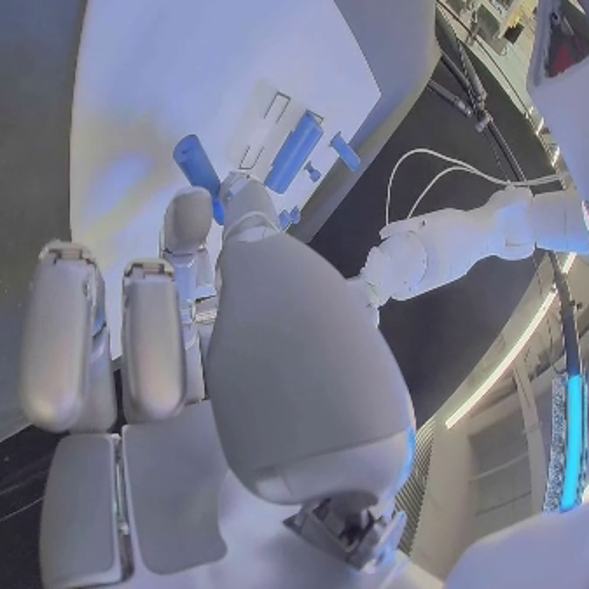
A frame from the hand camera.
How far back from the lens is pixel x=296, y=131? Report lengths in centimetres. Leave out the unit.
16.9

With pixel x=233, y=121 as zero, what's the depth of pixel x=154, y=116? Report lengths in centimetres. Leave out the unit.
-4.6

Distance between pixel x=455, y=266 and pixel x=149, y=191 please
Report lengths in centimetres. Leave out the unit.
46.3

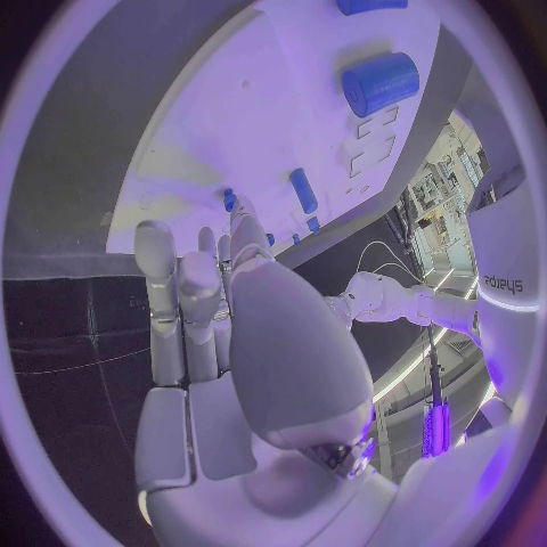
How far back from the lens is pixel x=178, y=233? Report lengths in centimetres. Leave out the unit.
17.2

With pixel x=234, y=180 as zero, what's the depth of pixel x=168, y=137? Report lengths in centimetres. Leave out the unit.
-6.5

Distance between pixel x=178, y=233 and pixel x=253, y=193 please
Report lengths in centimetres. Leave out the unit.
10.3

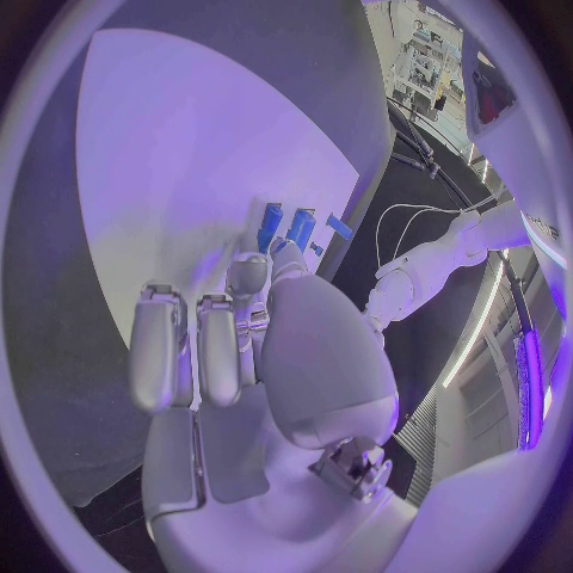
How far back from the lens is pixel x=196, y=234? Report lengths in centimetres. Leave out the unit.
9.5

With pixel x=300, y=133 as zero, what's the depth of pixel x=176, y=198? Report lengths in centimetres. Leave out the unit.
-4.2

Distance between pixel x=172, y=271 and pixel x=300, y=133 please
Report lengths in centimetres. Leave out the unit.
13.4

